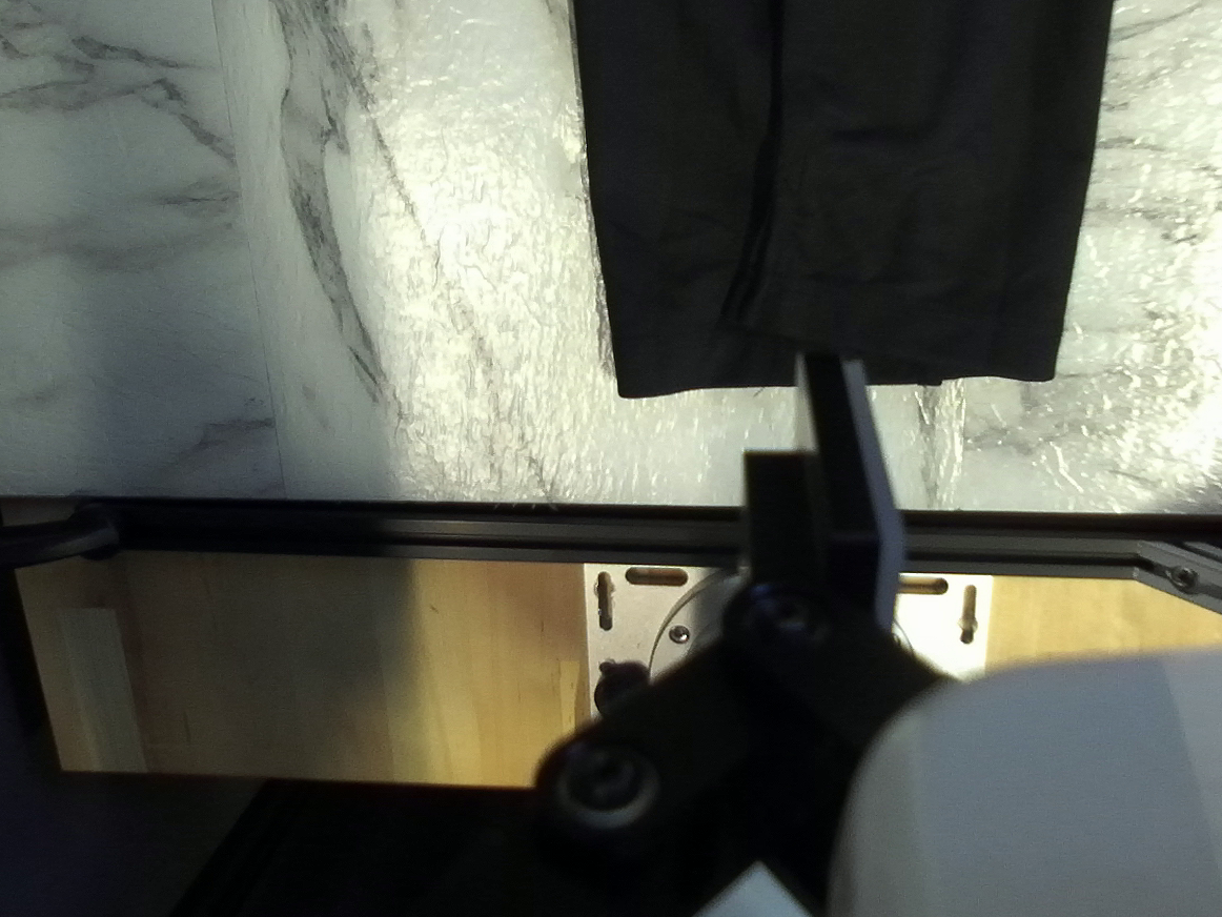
<question>Give the true size of the pale wooden board at 350,669 along its longest axis. Give it in cm. Tell me briefly.</question>
<answer>28.1 cm end to end.</answer>
